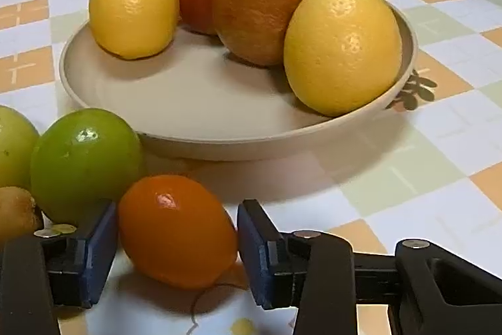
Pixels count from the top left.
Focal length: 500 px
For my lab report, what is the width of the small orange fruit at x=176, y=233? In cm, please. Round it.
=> Approx. 4 cm.
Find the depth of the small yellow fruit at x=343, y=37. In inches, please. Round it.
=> Approx. 8 in.
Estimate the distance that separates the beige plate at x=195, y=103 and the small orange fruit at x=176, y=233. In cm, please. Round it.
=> Approx. 13 cm.
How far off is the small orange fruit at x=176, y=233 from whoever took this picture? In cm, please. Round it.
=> Approx. 14 cm.
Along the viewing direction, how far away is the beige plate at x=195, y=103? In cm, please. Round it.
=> Approx. 26 cm.
